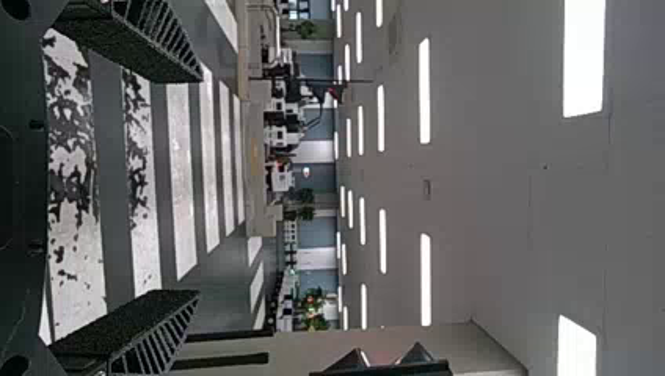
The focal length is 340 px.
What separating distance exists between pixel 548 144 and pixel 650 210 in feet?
2.386

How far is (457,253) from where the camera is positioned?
350.7 cm

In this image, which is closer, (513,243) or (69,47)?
(69,47)

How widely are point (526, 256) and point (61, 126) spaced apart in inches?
114.50

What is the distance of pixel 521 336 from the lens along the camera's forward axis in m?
2.465

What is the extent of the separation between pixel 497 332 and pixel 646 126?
194.7cm

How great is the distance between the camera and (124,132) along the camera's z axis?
7.416 feet

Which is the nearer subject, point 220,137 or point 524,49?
point 524,49

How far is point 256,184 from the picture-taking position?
7199 millimetres

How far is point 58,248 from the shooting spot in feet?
5.320

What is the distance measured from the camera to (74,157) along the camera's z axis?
1753 millimetres

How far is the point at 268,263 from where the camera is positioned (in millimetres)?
10312

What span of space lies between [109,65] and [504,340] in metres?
3.456

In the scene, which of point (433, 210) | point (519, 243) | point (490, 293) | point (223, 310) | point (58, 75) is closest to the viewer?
point (58, 75)

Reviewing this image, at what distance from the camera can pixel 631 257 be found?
160.4cm

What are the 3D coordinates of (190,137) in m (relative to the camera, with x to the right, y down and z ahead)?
(-1.498, -0.522, 3.576)

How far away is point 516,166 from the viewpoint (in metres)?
2.467

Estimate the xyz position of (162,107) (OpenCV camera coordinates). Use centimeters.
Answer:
(-144.8, -67.4, 287.7)

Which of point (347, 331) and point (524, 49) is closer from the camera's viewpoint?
point (524, 49)

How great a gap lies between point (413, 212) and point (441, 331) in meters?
2.137

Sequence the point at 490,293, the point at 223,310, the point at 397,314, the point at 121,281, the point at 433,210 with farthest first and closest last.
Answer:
the point at 397,314 > the point at 223,310 > the point at 433,210 > the point at 490,293 > the point at 121,281

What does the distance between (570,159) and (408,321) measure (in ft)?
13.590

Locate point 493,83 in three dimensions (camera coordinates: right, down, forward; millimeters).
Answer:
(1295, -830, 2730)
